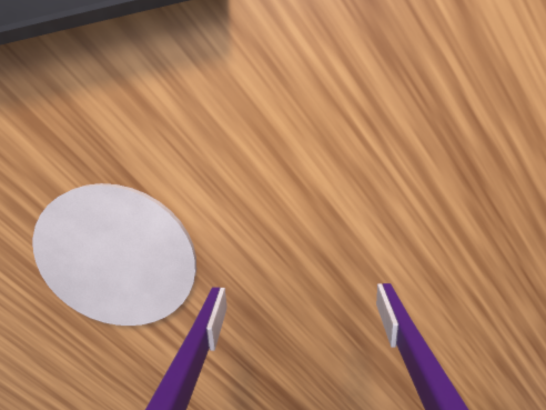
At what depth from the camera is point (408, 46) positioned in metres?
0.18

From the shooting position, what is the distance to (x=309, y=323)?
24.5cm

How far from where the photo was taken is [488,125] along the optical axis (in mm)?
188

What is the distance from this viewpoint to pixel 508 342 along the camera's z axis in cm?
24.2

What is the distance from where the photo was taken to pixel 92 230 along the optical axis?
223 millimetres

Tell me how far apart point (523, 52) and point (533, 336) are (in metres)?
0.20

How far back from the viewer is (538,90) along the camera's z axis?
0.588 ft

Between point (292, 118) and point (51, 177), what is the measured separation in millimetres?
151

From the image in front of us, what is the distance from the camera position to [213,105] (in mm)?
194

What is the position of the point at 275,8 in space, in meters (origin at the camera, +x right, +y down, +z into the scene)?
(0.002, -0.101, 0.174)

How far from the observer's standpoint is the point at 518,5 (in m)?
0.17

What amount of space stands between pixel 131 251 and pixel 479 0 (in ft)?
0.81

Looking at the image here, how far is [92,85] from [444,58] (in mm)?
193

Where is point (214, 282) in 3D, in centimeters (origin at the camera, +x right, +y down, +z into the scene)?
(-3.9, 5.3, 23.7)
